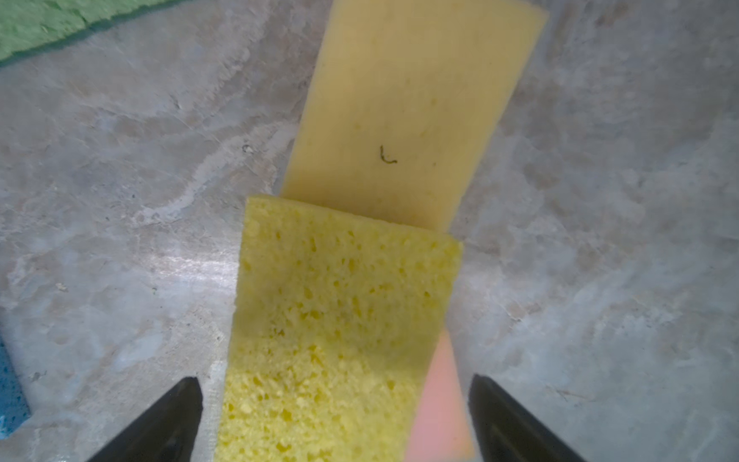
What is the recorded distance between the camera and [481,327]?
0.524ft

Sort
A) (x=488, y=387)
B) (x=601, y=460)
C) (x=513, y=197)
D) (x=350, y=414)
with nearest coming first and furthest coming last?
(x=488, y=387) < (x=350, y=414) < (x=513, y=197) < (x=601, y=460)

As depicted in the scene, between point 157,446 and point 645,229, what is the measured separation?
0.690 ft

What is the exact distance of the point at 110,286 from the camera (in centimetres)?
13.1

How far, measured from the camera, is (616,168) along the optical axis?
14.3 centimetres

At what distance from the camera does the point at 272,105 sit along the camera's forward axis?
119 millimetres

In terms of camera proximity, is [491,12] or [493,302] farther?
[493,302]

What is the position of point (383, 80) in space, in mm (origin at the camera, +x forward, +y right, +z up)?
(103, 4, 51)

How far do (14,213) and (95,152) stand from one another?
0.053 meters

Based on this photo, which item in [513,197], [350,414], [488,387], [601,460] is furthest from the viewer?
[601,460]

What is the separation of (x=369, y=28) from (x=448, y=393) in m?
0.142

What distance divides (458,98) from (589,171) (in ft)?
0.258

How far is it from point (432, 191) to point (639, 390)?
0.174m

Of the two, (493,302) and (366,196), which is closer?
(366,196)

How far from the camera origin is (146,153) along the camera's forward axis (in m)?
0.117

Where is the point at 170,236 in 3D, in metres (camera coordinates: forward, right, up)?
(0.128, -0.098, -0.002)

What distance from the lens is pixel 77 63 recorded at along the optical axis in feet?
0.344

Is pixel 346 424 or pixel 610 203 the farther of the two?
pixel 610 203

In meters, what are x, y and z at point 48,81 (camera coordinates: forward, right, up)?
(0.105, -0.137, 0.060)

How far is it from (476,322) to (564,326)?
0.155ft

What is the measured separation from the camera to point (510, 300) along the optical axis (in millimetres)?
157

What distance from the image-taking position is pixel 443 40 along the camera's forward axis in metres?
0.102

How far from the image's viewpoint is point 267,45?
11.2cm
